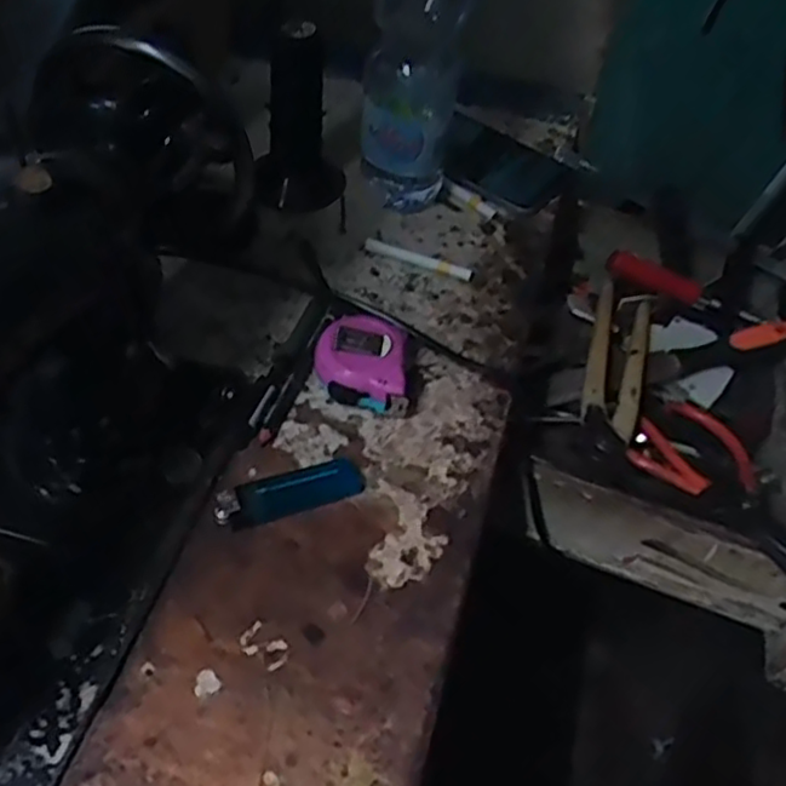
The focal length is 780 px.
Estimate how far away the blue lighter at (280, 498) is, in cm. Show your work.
Opposite edges: (214, 516), (363, 475)
Actual size ≈ 8.9 cm
Size in pixels = √((363 - 214)² + (516 - 475)²) = 155 px
Distance = focal length × actual size / size in pixels = 780 × 8.9 / 155 = 44.8 cm
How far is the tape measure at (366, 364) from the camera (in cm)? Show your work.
Opposite edges: (360, 314), (361, 407)
Actual size ≈ 6.0 cm
Size in pixels = √((361 - 360)² + (407 - 314)²) = 93 px
Distance = focal length × actual size / size in pixels = 780 × 6.0 / 93 = 50.3 cm
